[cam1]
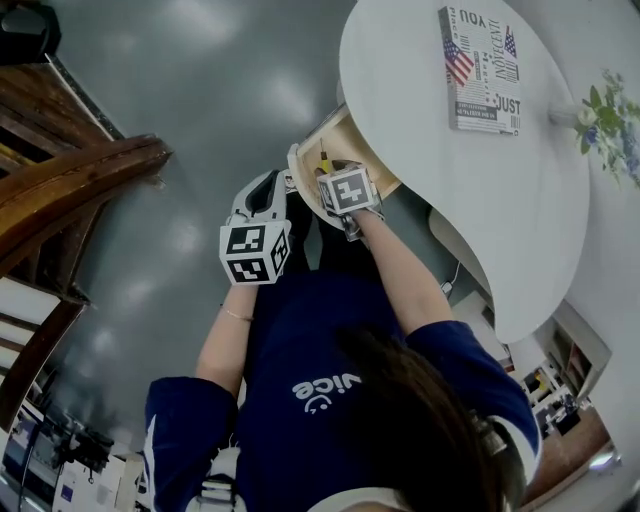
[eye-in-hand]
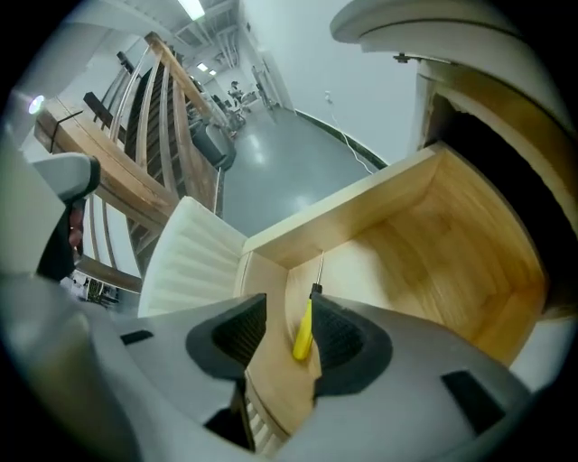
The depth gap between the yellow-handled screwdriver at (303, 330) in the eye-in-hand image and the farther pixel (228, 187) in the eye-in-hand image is 128 cm.
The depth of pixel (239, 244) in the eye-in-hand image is 13 cm.
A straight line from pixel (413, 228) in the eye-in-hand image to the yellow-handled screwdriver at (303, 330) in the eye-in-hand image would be 21 cm long.
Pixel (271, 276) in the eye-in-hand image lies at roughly 16 cm from the camera.
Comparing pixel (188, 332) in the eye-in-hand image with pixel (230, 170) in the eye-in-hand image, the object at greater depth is pixel (230, 170) in the eye-in-hand image.
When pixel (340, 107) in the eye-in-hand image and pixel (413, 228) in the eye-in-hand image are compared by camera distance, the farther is pixel (340, 107) in the eye-in-hand image.
